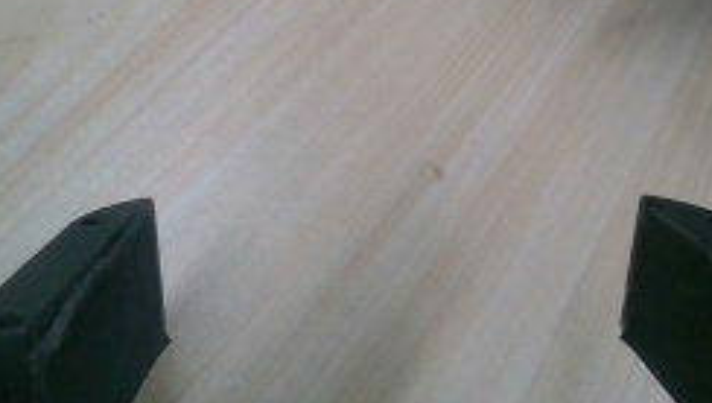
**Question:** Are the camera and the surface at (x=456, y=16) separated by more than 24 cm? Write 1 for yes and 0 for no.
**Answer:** 0

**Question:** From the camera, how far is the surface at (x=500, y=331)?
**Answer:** around 13.8 cm

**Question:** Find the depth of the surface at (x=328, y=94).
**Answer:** around 15.1 cm

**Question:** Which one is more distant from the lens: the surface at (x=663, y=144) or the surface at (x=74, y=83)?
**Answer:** the surface at (x=663, y=144)

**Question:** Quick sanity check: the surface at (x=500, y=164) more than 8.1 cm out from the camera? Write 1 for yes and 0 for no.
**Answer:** 1

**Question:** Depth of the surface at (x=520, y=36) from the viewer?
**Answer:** around 17.9 cm

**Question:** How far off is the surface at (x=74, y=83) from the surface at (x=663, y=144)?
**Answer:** around 15.2 cm

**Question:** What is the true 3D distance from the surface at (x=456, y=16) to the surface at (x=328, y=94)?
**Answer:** around 4.9 cm

